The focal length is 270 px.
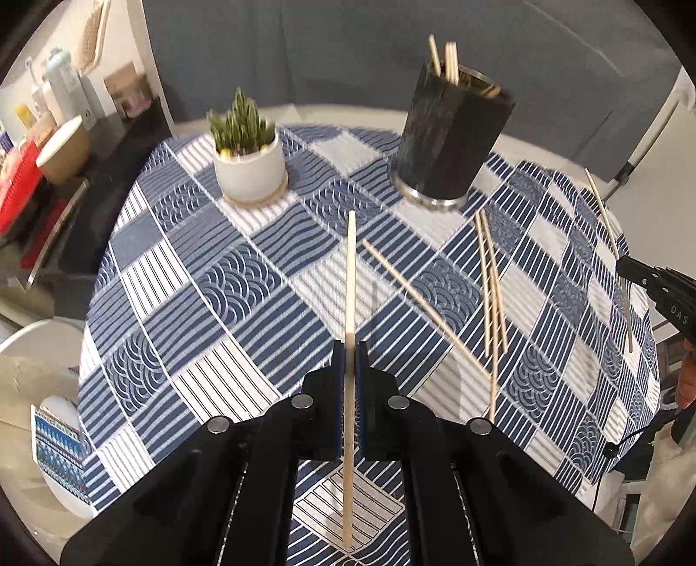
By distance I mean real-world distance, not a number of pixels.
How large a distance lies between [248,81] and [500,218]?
17.94 inches

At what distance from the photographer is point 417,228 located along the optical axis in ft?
0.986

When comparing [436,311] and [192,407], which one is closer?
[192,407]

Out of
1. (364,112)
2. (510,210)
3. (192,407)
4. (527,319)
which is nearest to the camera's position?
(192,407)

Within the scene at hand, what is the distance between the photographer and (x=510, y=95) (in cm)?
19.9

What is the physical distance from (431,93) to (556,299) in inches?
11.83

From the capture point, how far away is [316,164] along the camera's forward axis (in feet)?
1.071

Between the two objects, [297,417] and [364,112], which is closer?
[297,417]

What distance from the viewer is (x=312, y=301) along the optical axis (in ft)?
0.815

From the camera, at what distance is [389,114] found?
418mm

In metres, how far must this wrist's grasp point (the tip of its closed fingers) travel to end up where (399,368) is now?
0.118

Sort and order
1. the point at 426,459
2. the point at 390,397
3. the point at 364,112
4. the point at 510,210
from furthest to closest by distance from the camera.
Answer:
the point at 364,112
the point at 510,210
the point at 390,397
the point at 426,459

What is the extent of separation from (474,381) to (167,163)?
1.644 feet

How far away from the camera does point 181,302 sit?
232 millimetres

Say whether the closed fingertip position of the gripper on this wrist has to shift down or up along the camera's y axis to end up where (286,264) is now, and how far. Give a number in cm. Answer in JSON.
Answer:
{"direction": "up", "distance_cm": 5.4}

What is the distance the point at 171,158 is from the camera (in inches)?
12.65

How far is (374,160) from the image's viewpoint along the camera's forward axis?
0.345m

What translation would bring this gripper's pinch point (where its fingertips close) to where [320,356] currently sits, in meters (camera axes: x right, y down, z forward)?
(-0.023, 0.029, 0.097)

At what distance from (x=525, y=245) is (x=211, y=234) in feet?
1.329

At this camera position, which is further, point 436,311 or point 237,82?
point 237,82

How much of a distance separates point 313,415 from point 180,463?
0.130 ft

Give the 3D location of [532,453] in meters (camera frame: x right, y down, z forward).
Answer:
(0.204, 0.186, 0.196)

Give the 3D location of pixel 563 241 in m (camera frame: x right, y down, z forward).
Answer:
(0.359, -0.070, 0.331)

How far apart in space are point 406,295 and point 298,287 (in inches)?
4.20

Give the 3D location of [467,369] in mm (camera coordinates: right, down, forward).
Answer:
(118, 84, 234)

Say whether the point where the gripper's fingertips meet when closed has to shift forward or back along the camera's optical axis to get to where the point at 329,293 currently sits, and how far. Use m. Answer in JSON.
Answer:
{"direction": "forward", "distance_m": 0.123}

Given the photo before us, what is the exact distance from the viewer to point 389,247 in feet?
0.933
